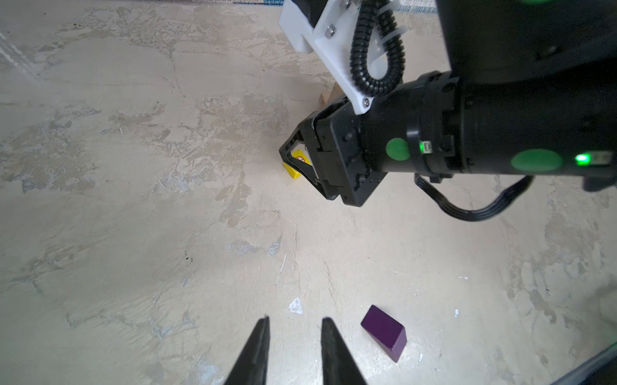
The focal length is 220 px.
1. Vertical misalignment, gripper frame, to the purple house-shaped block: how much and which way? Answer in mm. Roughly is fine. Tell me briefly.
171 millimetres down in the tool frame.
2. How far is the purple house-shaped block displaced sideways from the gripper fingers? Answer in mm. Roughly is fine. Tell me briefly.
Looks like 105 millimetres to the right.
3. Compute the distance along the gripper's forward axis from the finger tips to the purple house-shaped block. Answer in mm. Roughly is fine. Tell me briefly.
Approx. 91 millimetres.
